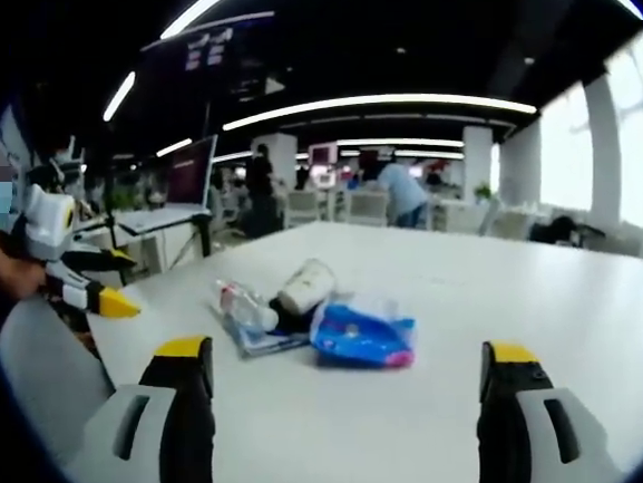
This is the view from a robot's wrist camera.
The surface at (532,338) has a depth from the camera of 0.8 feet.
The surface at (510,179) sits 13.1 feet from the camera.
The range from the camera to the surface at (184,303) is 1.4 feet.
